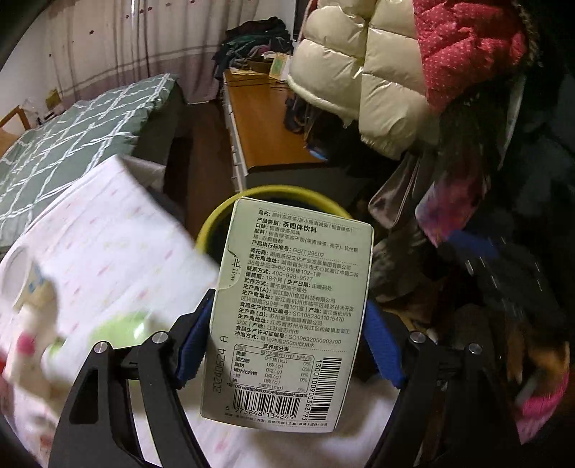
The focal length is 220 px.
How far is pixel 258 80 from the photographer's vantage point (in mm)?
1211

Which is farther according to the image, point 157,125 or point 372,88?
point 157,125

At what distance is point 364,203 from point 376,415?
50.7cm

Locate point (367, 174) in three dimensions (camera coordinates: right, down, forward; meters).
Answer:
(0.188, -0.145, 0.469)

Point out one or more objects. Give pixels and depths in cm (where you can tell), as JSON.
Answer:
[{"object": "yellow-rimmed dark bin", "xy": [215, 223], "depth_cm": 30.4}, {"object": "paper cup", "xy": [21, 274]}, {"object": "dotted white cloth", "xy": [107, 252], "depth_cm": 19.3}, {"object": "blurred green bottle", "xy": [118, 331], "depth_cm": 14.8}, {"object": "wooden desk", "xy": [262, 122], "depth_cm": 77.4}, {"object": "pale green tea carton", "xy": [291, 306], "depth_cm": 8.9}]

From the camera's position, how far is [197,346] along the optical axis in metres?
0.074

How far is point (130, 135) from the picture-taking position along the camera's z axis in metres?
0.667

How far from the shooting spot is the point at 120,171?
25.2cm

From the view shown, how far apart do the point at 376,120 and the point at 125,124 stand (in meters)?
0.983

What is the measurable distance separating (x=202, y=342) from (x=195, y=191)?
4.802 feet

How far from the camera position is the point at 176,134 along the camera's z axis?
1.819 metres

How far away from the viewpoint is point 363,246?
98 mm

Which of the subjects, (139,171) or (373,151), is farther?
(373,151)

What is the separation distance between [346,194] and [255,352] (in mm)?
750

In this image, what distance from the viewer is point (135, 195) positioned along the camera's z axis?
0.781 ft

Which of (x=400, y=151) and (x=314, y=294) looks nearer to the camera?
(x=314, y=294)

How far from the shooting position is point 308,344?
0.281 feet

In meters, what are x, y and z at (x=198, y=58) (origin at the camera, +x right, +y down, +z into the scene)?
(-0.995, -2.049, 1.763)
